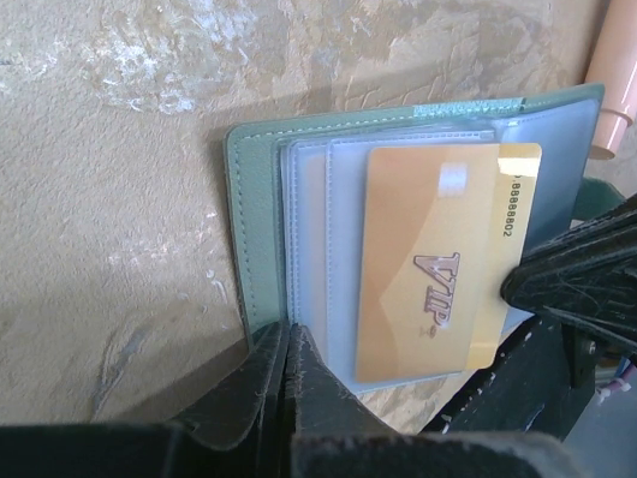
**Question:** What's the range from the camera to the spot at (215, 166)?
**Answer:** 129 millimetres

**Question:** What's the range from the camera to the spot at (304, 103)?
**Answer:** 146 millimetres

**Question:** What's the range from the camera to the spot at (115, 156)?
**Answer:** 111 millimetres

